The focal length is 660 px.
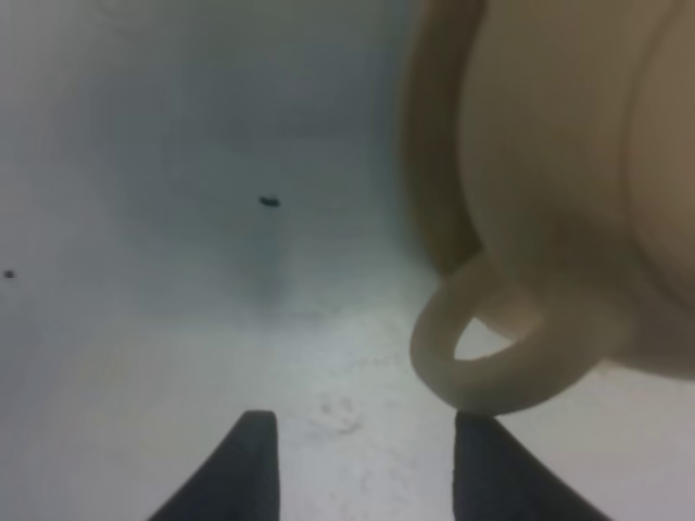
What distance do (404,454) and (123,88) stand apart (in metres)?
0.118

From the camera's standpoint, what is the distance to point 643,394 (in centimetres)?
18.1

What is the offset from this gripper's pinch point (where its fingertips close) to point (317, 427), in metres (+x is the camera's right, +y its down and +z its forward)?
(-0.013, 0.014, 0.054)

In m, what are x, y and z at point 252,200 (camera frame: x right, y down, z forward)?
(-0.025, -0.016, 0.161)

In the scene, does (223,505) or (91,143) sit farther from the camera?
(91,143)

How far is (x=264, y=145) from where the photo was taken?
0.157m

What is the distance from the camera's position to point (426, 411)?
0.585 feet

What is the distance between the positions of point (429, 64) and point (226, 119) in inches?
1.91

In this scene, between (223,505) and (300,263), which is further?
(300,263)

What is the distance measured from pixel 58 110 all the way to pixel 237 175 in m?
0.042

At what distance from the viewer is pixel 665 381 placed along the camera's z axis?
18.1 cm

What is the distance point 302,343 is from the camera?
0.561 feet

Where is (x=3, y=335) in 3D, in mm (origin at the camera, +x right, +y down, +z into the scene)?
(-87, 18, 165)

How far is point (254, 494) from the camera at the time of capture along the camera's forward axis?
0.097 m

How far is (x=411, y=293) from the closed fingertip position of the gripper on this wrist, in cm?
5.2

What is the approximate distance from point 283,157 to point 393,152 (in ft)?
0.087

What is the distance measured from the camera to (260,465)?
0.327 feet

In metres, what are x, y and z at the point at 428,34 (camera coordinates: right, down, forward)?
(0.017, -0.051, 0.147)

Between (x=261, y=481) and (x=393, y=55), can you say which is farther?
(x=393, y=55)

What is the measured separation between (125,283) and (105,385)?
2.8 centimetres

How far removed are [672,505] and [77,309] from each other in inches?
6.80

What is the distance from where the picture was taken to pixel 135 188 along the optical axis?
15.8 cm

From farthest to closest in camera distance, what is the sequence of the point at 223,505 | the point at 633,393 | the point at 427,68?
the point at 633,393 > the point at 427,68 > the point at 223,505

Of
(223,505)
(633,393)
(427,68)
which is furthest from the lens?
(633,393)

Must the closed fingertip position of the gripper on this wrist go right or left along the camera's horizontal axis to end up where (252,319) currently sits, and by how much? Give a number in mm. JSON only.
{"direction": "left", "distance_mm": 29}

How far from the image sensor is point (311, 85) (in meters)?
0.154

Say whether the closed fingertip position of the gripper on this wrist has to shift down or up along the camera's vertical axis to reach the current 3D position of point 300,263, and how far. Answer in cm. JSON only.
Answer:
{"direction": "up", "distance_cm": 3.1}
